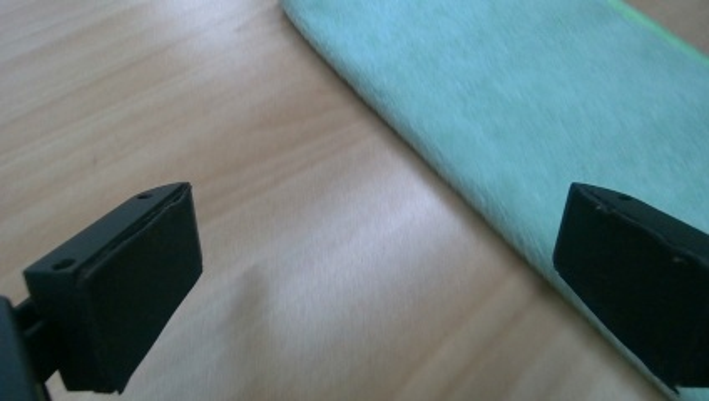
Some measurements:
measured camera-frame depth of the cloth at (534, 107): 15.4 cm.
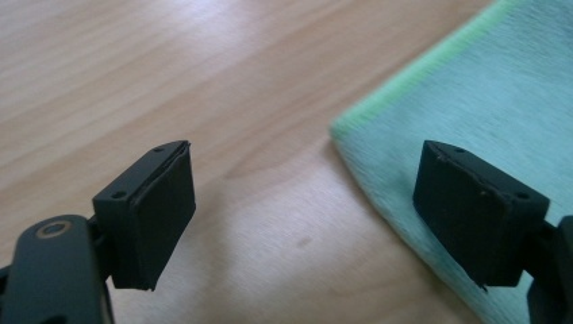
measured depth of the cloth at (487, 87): 12.6 cm.
